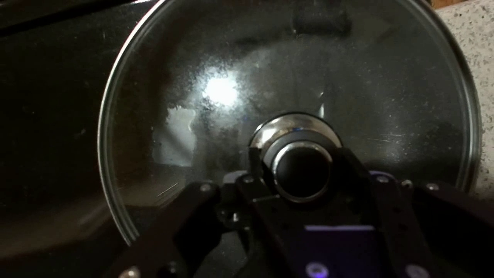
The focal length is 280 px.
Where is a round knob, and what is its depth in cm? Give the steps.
Location: (302, 161)
Opposite edges: (294, 201), (306, 141)
Apparent span = √((306 - 294)² + (201 - 141)²) = 61 px
Real span ≈ 3.4 cm
Depth = focal length × real span / apparent span = 280 × 3.4 / 61 = 15.6 cm
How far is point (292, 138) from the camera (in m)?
0.156
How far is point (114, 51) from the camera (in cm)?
26.6
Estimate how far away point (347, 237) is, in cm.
9.3
